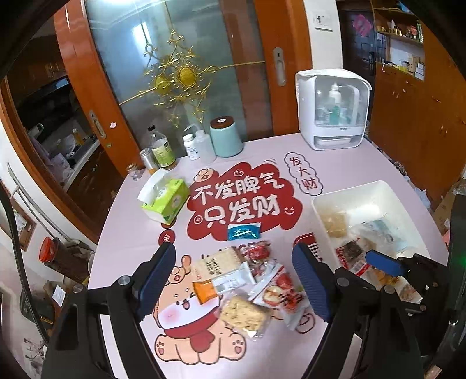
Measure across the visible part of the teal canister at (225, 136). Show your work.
Real span ~ 10.0 cm
Endpoints: (212, 141), (238, 132)
Span in the image = sqrt((238 - 212)**2 + (141 - 132)**2) = 28 px
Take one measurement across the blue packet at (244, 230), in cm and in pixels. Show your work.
Real span ~ 7.8 cm
Endpoints: (227, 232), (259, 230)
Span in the image = sqrt((259 - 227)**2 + (232 - 230)**2) = 32 px
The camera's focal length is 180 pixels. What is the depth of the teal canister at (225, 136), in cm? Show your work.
Depth = focal length * real span / span in the image = 180 * 10.0 / 28 = 64.3 cm
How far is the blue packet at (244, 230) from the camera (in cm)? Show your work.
Depth = focal length * real span / span in the image = 180 * 7.8 / 32 = 43.9 cm
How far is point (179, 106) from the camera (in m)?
0.626
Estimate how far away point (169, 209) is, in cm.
49.2
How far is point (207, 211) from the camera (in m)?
0.516
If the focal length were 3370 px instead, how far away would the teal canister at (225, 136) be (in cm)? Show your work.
Depth = focal length * real span / span in the image = 3370 * 10.0 / 28 = 1203.6 cm
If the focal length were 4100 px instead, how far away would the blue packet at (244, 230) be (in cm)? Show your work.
Depth = focal length * real span / span in the image = 4100 * 7.8 / 32 = 999.4 cm
